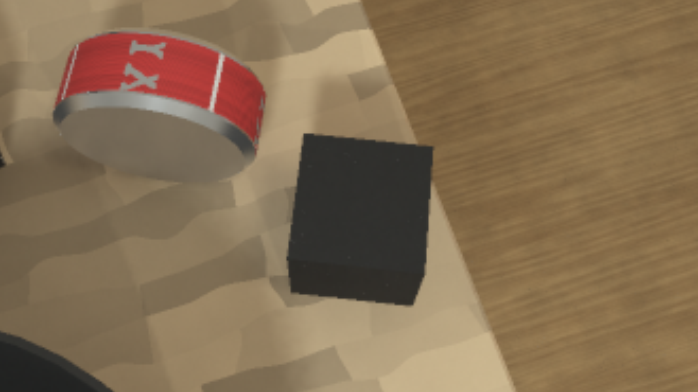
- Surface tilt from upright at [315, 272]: 1 deg
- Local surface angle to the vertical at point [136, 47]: 84 deg
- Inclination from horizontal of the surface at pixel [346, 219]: 0 deg
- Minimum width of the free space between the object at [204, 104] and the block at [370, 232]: 1.9 cm
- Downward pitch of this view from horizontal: 70 deg
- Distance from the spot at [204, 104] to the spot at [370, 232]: 8.0 cm
